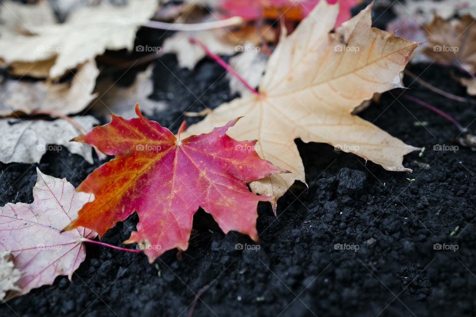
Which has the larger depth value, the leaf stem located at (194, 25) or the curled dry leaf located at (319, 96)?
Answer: leaf stem
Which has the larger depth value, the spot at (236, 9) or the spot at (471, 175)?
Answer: spot at (236, 9)
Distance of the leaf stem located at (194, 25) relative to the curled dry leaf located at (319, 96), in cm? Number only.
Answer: 17
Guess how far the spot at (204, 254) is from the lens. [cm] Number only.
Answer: 24
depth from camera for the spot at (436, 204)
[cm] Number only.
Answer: 25
